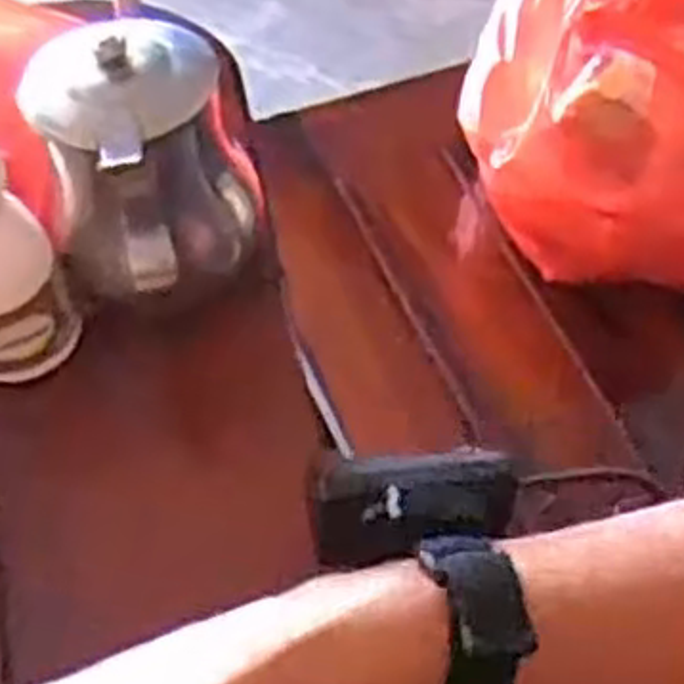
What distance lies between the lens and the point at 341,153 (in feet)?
3.145

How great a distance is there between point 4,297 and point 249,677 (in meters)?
0.199

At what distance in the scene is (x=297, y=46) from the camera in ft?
4.746

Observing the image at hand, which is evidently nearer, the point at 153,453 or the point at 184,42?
the point at 184,42

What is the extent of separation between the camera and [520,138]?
78.1cm

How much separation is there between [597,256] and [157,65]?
1.358 feet

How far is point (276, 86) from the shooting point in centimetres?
147.7

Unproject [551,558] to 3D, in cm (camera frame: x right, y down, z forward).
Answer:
(6.5, 6.7, 38.6)

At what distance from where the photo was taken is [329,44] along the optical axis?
1443 millimetres

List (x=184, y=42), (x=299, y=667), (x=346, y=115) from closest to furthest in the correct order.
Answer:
(x=299, y=667) → (x=184, y=42) → (x=346, y=115)

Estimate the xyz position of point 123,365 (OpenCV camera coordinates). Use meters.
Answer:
(-0.092, 0.010, 0.547)

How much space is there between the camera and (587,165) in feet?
2.477

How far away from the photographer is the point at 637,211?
768 mm

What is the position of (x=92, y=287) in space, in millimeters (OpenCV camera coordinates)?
(-101, -22, 526)

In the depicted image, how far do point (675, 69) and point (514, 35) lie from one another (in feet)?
0.357

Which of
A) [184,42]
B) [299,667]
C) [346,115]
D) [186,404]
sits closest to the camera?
[299,667]

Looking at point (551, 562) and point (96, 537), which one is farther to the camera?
point (96, 537)

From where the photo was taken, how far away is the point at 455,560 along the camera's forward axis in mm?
376

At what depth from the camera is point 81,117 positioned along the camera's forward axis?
45.2cm

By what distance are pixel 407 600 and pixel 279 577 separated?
209 millimetres

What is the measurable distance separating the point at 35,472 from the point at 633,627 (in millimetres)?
288

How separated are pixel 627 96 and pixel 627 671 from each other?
458mm

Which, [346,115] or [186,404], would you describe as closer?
[186,404]
